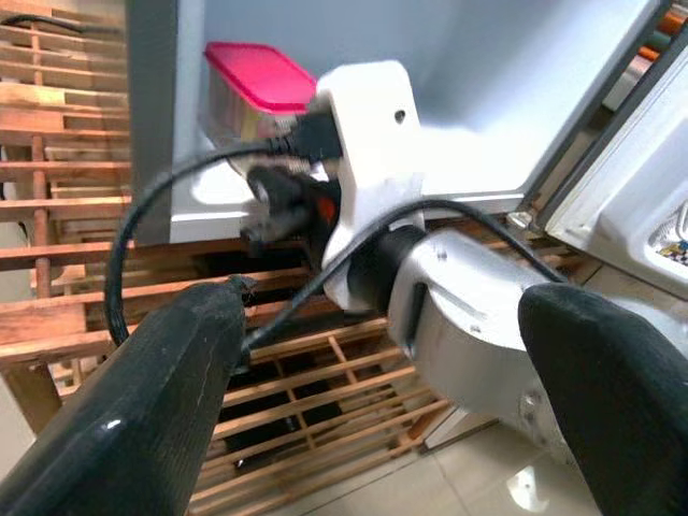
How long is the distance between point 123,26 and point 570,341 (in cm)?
22.3

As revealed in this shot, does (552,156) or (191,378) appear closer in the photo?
(191,378)

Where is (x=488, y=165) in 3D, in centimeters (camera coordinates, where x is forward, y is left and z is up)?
(47.0, -15.7, 10.0)

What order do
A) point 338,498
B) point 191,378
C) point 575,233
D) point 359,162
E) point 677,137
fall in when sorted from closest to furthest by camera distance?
point 191,378
point 359,162
point 677,137
point 575,233
point 338,498

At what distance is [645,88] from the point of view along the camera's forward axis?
1.124 feet

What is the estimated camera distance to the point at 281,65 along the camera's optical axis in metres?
0.306

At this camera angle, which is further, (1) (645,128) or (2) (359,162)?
(1) (645,128)

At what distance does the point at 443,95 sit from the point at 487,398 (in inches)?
16.44

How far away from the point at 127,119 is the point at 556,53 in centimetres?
37.3

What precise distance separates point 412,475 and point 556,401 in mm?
907

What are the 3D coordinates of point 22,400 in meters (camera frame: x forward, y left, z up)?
(0.266, 0.199, -0.089)

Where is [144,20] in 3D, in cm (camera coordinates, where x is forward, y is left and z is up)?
(19.0, 8.8, 10.4)

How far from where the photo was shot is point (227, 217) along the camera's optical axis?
0.283 metres

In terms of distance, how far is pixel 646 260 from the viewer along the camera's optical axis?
37.3cm

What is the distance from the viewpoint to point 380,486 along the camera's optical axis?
861 millimetres

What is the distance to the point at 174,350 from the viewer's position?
0.217 ft

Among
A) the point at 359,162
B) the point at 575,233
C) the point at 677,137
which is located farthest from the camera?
the point at 575,233

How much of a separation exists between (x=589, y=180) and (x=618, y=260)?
0.082m

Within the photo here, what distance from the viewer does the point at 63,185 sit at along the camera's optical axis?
1.041 ft

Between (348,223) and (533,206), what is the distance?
1.039 ft

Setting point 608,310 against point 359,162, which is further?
point 359,162

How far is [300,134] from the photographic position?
187 millimetres

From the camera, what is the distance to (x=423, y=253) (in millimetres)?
191
